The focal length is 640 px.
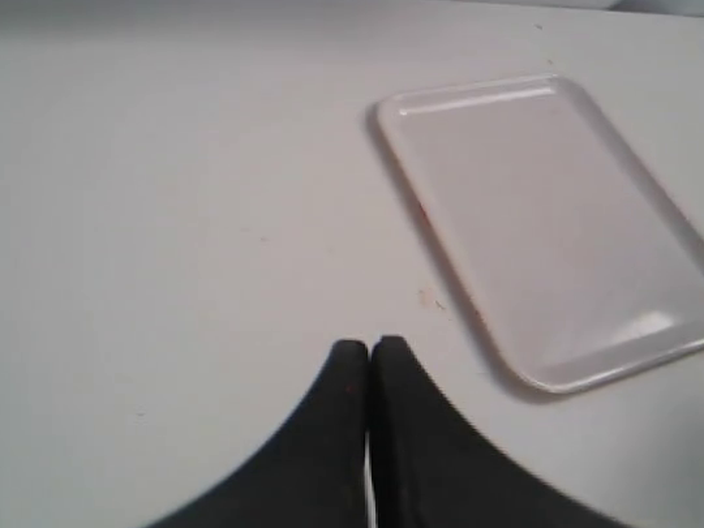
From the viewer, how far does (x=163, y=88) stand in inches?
18.64

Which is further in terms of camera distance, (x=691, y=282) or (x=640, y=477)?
(x=691, y=282)

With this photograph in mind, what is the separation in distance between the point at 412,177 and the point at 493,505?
1.321 feet

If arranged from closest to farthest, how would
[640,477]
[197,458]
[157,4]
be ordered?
[197,458]
[640,477]
[157,4]

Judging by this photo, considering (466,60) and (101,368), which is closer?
(101,368)

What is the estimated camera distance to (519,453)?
1.176 feet

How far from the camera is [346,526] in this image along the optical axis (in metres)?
0.06

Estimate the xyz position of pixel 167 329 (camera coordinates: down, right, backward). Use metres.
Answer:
(0.036, -0.103, -0.363)

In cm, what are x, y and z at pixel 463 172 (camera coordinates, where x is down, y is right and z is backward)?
(-6.8, 8.3, -47.4)

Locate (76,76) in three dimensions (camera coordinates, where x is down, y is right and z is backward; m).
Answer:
(-0.135, -0.198, -0.465)

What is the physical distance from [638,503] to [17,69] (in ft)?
1.59

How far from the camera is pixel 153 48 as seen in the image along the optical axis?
19.53 inches

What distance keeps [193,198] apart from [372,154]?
0.442 feet

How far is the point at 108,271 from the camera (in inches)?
14.87

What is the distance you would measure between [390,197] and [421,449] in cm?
37.8

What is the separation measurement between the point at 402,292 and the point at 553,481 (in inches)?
5.36

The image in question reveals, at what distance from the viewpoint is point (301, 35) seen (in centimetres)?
53.7

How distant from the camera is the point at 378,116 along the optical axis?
49.0 centimetres

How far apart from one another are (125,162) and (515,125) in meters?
0.30

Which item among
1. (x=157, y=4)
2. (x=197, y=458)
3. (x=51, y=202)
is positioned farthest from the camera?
(x=157, y=4)

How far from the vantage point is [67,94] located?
453mm

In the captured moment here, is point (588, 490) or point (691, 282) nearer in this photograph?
point (588, 490)

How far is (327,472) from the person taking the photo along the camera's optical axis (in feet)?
0.24
